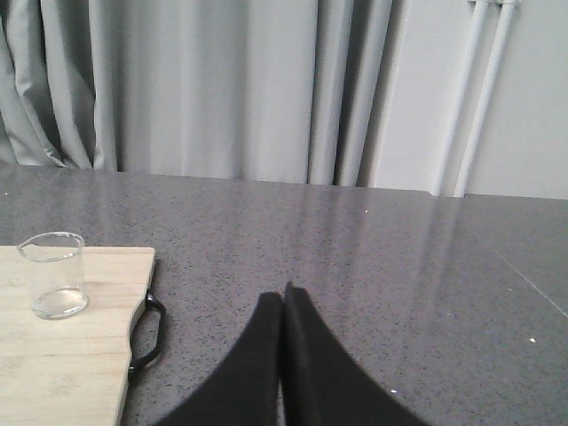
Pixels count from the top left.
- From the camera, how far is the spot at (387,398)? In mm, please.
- 69mm
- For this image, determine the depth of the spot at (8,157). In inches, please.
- 30.1in
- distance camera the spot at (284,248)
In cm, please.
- 57.2cm
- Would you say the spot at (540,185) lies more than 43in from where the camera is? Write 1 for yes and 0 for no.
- 0
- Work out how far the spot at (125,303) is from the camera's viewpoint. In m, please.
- 0.401m
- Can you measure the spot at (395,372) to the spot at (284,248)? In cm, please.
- 23.3cm
